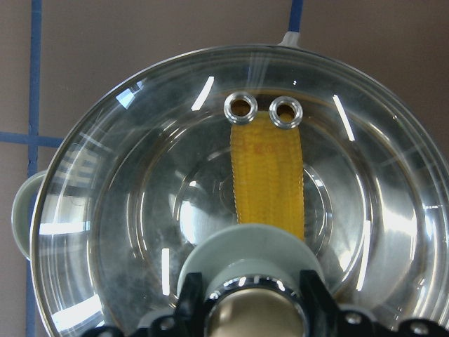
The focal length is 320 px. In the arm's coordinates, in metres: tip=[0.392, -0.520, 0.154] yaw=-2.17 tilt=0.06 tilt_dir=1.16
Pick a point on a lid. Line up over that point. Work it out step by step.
Lid: pixel (136, 191)
Spot straight below the gripper: (250, 288)
Offset right in the image ≈ -0.087 m
Offset up in the image ≈ 0.034 m
Image right, in the arm's axes = (cos(yaw), sin(yaw)) = (cos(-2.17), sin(-2.17)) = (-0.564, -0.826)
Image up, in the arm's axes = (-sin(yaw), cos(yaw)) = (0.826, -0.564)
Move = offset right × image right + offset up × image up = -0.087 × (-0.564, -0.826) + 0.034 × (0.826, -0.564) = (0.077, 0.053) m
Goal = tip + move = (0.392, -0.520) + (0.077, 0.053) = (0.469, -0.467) m
Length of the move = √(0.077² + 0.053²) = 0.093 m
Lined up already (within 0.02 m)? 0.093 ≥ 0.02, so no
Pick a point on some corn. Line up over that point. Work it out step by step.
Corn: pixel (265, 151)
Spot straight below the gripper: (250, 288)
Offset right in the image ≈ 0.011 m
Offset up in the image ≈ 0.065 m
Image right, in the arm's axes = (cos(yaw), sin(yaw)) = (cos(-2.17), sin(-2.17)) = (-0.564, -0.826)
Image up, in the arm's axes = (-sin(yaw), cos(yaw)) = (0.826, -0.564)
Move = offset right × image right + offset up × image up = 0.011 × (-0.564, -0.826) + 0.065 × (0.826, -0.564) = (0.047, -0.046) m
Goal = tip + move = (0.392, -0.520) + (0.047, -0.046) = (0.439, -0.566) m
Length of the move = √(0.047² + (-0.046)²) = 0.066 m
Lined up already (within 0.02 m)? 0.066 ≥ 0.02, so no
